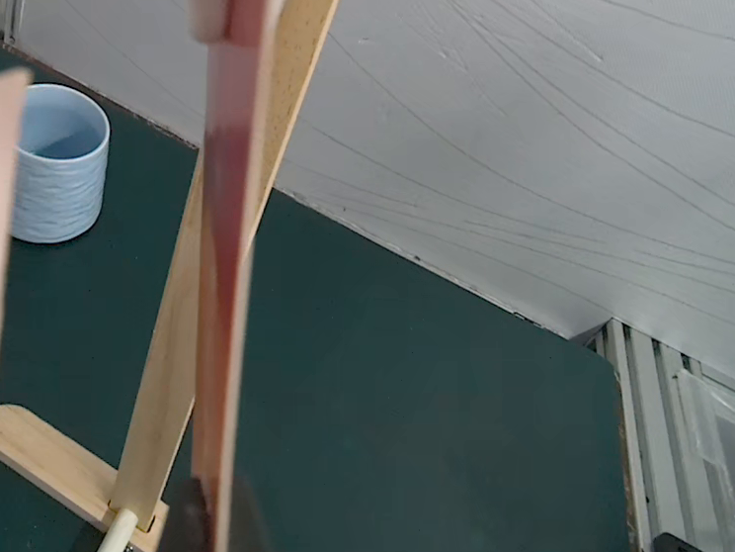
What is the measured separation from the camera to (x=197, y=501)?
0.284 feet

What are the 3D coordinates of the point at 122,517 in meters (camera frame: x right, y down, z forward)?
(-0.147, 0.133, 0.400)

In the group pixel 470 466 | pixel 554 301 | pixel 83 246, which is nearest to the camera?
pixel 83 246

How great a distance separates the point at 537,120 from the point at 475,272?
17.9cm

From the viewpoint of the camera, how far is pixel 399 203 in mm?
726

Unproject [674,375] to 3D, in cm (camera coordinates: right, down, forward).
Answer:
(27.6, 7.8, 74.4)

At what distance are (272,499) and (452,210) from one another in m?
0.352

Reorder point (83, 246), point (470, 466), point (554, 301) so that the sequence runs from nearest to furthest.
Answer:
point (83, 246)
point (470, 466)
point (554, 301)

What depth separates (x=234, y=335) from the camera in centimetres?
7.3

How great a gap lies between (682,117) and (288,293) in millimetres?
355

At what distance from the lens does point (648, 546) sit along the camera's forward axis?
59.8 cm

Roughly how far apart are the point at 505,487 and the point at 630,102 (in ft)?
1.025

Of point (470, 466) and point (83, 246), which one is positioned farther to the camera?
point (470, 466)

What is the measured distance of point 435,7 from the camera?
59.2cm

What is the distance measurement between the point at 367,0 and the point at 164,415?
411 millimetres

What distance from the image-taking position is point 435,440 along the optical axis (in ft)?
1.859

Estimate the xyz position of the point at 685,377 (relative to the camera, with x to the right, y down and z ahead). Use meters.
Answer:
(0.286, 0.079, 0.748)

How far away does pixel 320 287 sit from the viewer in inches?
24.02

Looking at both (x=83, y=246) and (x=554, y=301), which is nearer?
(x=83, y=246)

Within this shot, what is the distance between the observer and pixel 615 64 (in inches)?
23.56

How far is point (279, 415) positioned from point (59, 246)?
216 millimetres

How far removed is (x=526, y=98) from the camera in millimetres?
631
